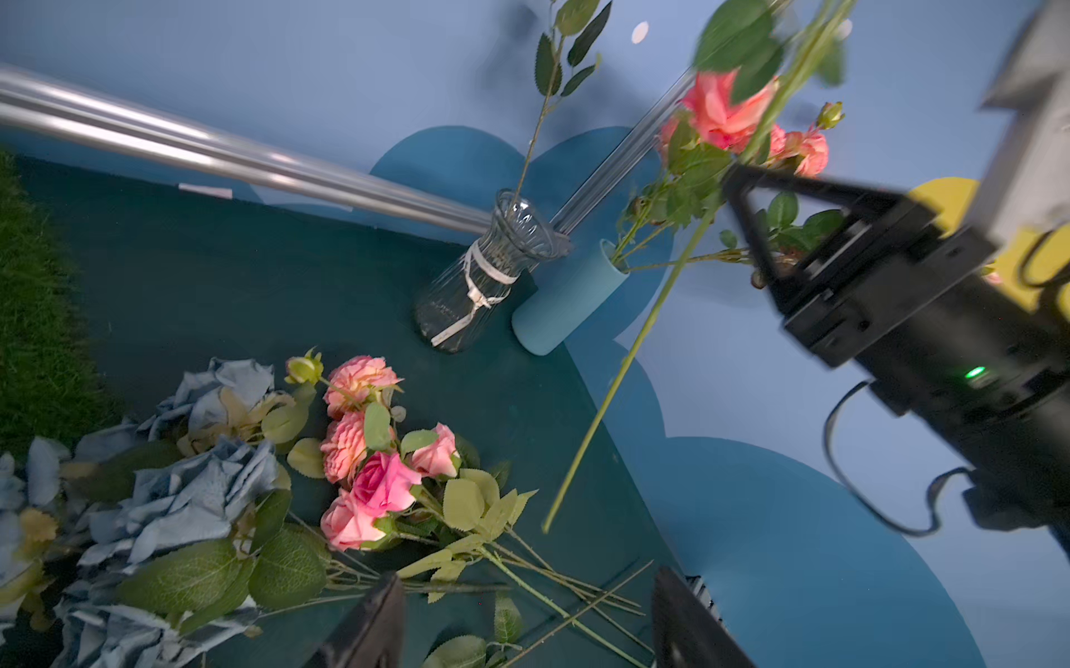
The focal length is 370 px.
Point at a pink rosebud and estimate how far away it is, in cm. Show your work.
Location: (384, 481)
Edge pixels: (364, 464), (409, 506)
Apparent span = √((409 − 364)² + (506 − 464)²) = 62 px
Real span ≈ 5.4 cm
Distance = focal length × real span ÷ apparent span = 370 × 5.4 ÷ 62 = 32.2 cm
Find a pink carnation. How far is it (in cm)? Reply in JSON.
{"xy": [365, 372], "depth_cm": 37.6}
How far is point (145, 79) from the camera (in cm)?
33.1
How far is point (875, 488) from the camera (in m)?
0.54
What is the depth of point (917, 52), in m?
0.48
